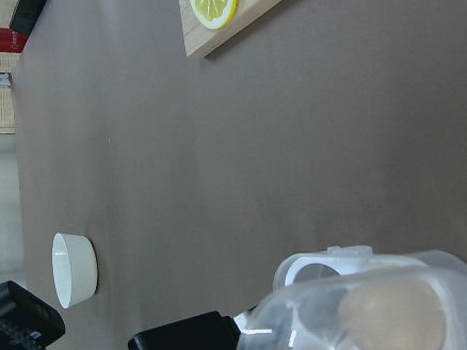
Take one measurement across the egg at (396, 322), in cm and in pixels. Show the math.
True span ≈ 4.2 cm
Endpoints: (343, 327), (445, 319)
Apparent span = √((445 − 343)² + (327 − 319)²) = 102 px
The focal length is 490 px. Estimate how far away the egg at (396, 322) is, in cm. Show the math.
Depth = focal length × true span / apparent span = 490 × 4.2 / 102 = 20.2 cm
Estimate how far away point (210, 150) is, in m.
0.44
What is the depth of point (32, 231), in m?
1.24
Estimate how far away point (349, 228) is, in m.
0.30
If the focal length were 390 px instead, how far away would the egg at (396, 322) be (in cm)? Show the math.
Depth = focal length × true span / apparent span = 390 × 4.2 / 102 = 16.1 cm
